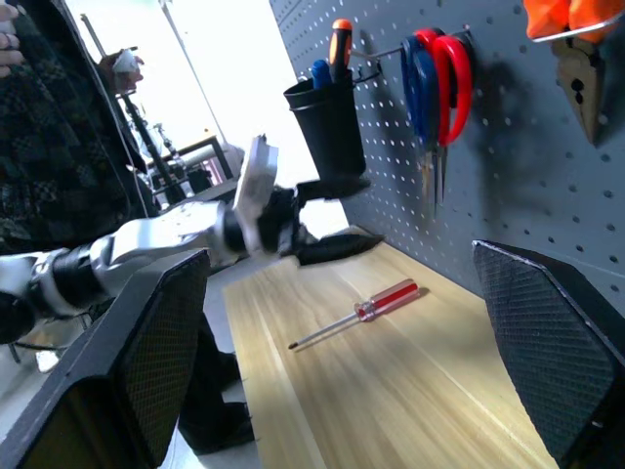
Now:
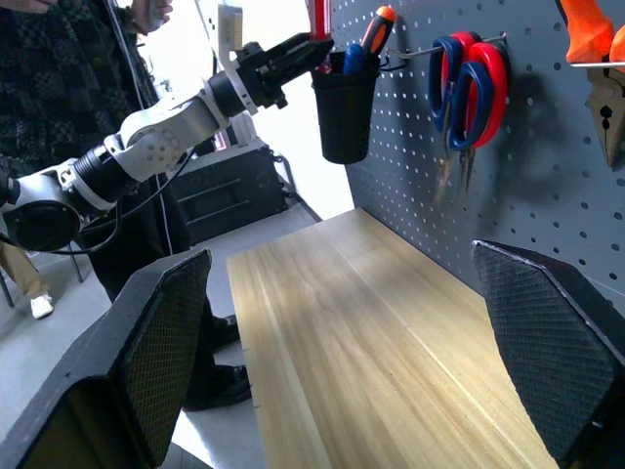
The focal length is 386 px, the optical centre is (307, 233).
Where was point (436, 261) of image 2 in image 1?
[434, 269]
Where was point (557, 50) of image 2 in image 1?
[520, 33]
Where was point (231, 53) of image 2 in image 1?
moved
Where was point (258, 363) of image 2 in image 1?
[258, 393]
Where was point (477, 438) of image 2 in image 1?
[492, 451]
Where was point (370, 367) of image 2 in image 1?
[374, 385]
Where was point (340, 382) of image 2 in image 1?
[343, 404]
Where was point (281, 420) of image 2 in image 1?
[284, 451]
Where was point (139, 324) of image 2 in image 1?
on the gripper
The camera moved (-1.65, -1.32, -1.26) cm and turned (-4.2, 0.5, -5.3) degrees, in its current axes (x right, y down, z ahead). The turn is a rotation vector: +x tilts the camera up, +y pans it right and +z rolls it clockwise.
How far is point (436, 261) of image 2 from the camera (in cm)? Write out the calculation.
In image 1: (434, 269)
Lens distortion: small
With the camera's turn undone = (434, 269) rotated by (4.2, -0.5, 5.3) degrees = (427, 252)
Shift in x = 427 - 436 = -9 px, too small to triangulate
Depth ≈ 53.9 cm
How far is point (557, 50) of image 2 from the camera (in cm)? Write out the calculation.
In image 1: (520, 33)
Lens distortion: small
With the camera's turn undone = (520, 33) rotated by (4.2, -0.5, 5.3) degrees = (544, 18)
Shift in y = 18 - 50 = -32 px
Pixels from centre = 18 - 233 = -215 px
Depth = (focal length · move down - pixels from centre · move ahead) / shift = (386 · (-1.32) - (-215) · (-1.26)) / (-32) = (-509.52 - 270.9) / (-32) = -780.42 / (-32) = 24.4 cm
